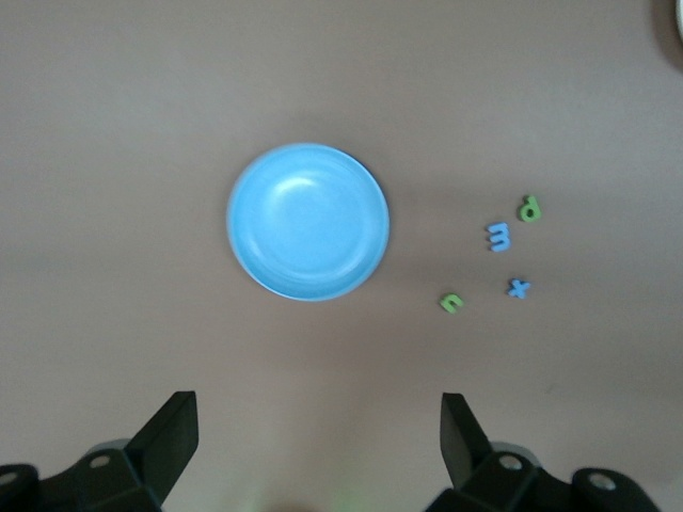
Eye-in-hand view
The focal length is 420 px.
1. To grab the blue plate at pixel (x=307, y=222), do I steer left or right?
left
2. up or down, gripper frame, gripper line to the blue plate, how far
up by 7.9 cm
